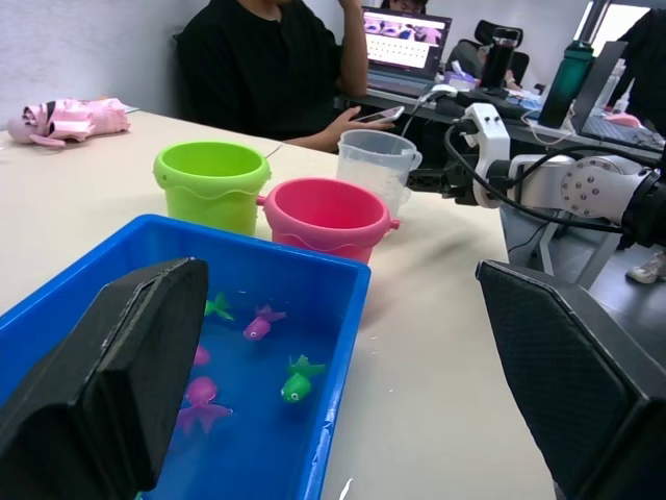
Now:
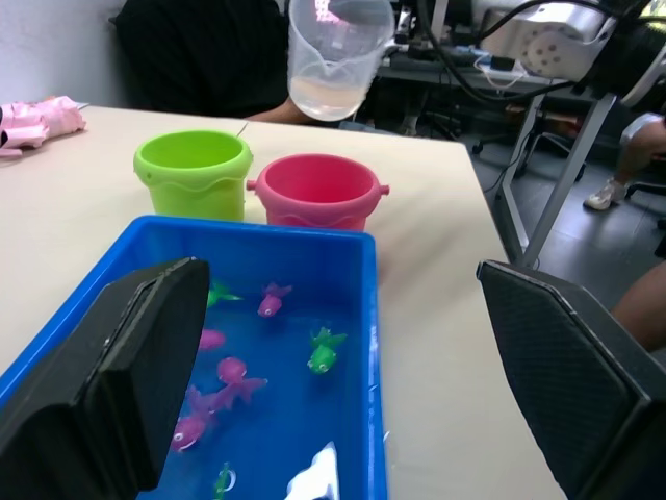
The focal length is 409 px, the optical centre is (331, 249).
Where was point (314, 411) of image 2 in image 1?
[273, 444]
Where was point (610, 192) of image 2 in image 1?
[656, 266]
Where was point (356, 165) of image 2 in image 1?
[368, 195]
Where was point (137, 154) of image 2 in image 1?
[159, 156]
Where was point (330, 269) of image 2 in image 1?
[323, 296]
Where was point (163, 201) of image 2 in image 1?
[173, 204]
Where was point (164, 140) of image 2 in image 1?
[188, 146]
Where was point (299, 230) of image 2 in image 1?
[296, 251]
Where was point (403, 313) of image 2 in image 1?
[395, 354]
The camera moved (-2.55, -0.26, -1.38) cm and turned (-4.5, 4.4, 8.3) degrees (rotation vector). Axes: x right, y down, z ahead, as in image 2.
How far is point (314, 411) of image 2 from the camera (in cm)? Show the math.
Same point in image 1: (273, 444)
Lens distortion: small
With the camera's turn undone = (273, 444) rotated by (4.5, -4.4, -8.3) degrees = (269, 416)
Parallax in x = 269 - 314 = -45 px
Pixels from centre = 269 - 331 = -62 px
Depth = (focal length · move right - pixels from centre · move ahead) / parallax = (409 · (-2.55) - (-62) · (-1.38)) / (-45) = (-1042.95 - 85.56) / (-45) = -1128.51 / (-45) = 25.1 cm
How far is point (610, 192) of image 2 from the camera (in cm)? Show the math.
Same point in image 1: (656, 266)
Lens distortion: too large to triangulate
Depth ≈ 194.4 cm
